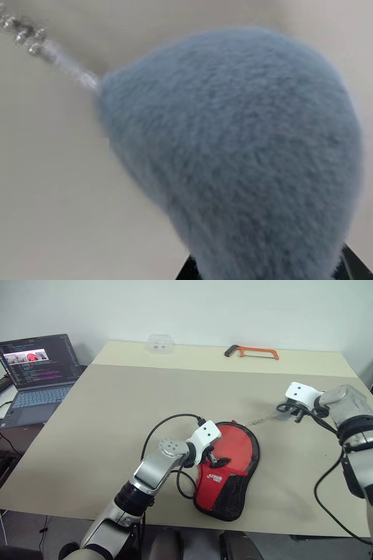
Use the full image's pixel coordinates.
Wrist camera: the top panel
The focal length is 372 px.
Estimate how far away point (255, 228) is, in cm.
6.1
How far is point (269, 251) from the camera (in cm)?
6.1
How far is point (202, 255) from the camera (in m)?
0.064
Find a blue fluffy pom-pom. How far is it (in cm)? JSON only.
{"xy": [238, 173], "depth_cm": 6.2}
